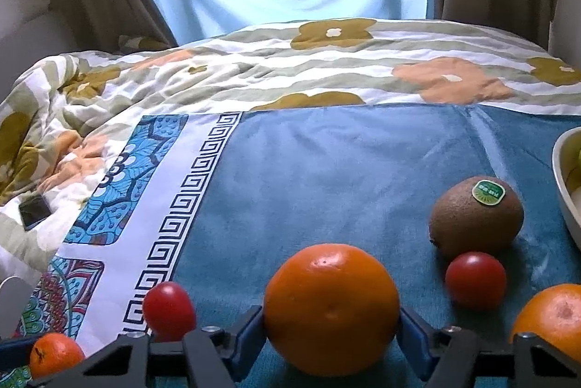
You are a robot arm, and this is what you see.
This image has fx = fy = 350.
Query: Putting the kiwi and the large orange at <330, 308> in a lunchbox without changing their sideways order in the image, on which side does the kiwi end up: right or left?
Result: right
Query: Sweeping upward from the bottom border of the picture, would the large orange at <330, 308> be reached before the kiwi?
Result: yes
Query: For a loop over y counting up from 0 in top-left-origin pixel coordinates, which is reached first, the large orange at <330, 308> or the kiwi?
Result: the kiwi
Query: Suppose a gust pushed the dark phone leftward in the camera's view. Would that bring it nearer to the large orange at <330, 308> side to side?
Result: no
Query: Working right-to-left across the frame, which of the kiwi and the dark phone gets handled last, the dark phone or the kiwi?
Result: the dark phone
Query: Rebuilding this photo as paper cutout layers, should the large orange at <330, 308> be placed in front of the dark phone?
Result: yes
